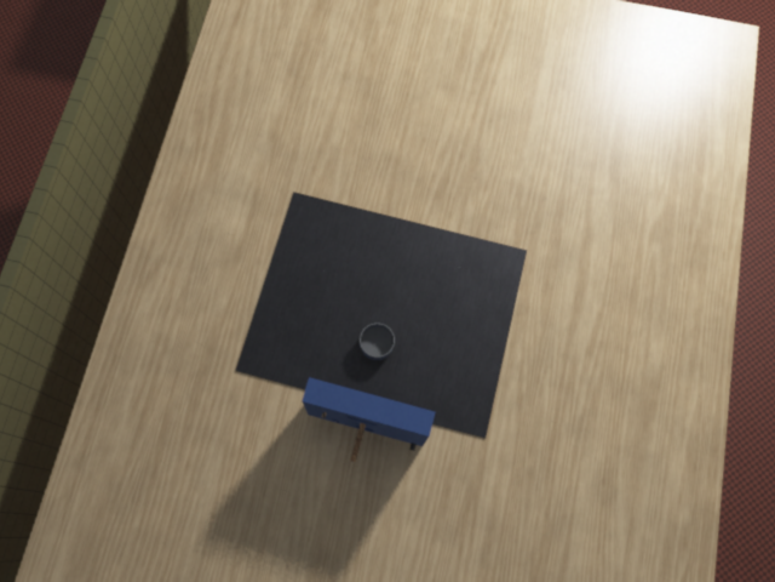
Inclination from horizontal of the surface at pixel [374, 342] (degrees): 0
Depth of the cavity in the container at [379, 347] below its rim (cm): 1.9
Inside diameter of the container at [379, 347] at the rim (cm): 4.9
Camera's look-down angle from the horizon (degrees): 72
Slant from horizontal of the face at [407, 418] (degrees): 0
